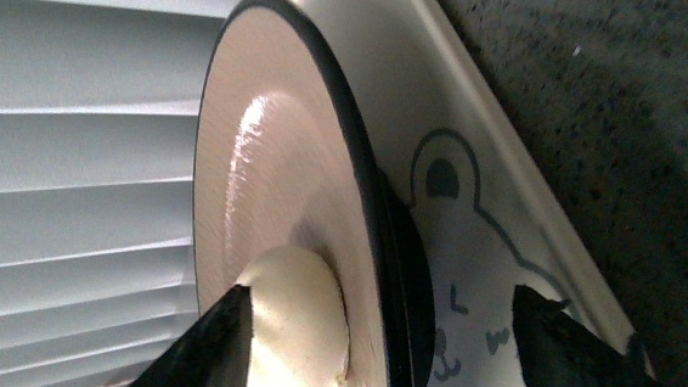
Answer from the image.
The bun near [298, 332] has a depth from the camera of 6.0 inches.
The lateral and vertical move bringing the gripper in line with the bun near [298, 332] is 0.7 inches to the left and 1.8 inches down.
